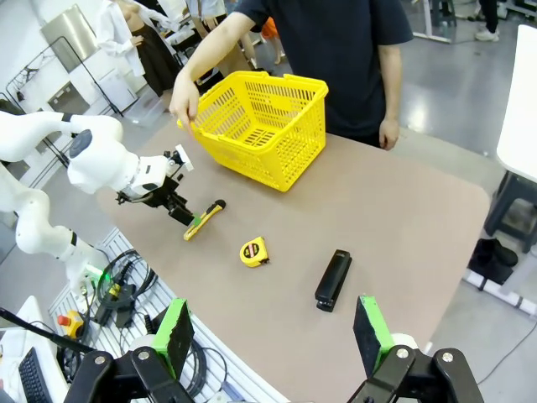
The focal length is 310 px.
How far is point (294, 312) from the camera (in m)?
0.572
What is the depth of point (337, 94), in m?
0.879
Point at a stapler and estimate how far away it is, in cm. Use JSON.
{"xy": [333, 280], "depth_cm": 54.8}
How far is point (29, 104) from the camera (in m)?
2.895
